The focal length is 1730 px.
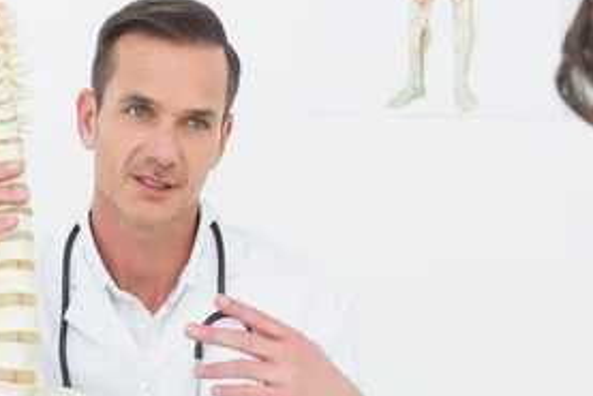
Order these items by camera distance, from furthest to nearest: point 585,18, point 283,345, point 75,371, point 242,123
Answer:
point 242,123 > point 75,371 > point 283,345 > point 585,18

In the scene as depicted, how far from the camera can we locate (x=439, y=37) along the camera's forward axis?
13.0ft

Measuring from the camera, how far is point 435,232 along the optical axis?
12.9 feet

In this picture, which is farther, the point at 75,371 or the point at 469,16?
the point at 469,16

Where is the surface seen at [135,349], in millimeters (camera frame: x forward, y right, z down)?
(2749, -257, 243)

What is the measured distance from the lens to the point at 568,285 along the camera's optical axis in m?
3.95

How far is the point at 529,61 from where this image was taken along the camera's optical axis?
3.95 meters

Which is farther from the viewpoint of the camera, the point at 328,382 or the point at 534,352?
the point at 534,352

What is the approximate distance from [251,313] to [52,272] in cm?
69

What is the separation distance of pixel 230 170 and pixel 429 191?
1.50 feet

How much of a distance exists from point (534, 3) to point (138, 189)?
1538 mm

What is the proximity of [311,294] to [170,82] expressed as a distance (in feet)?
1.45

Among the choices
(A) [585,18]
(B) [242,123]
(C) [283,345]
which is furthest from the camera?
(B) [242,123]

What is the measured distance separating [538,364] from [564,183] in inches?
16.5

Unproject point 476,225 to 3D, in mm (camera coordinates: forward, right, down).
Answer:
(3942, 409, 64)

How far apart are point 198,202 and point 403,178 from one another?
3.71ft

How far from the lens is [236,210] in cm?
389

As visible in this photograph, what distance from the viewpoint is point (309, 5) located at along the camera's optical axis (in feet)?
12.9

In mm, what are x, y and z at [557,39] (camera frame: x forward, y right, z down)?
(3980, 596, -361)

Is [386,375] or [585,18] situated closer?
[585,18]

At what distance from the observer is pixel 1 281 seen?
222cm

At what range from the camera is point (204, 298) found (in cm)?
284

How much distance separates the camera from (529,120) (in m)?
3.96
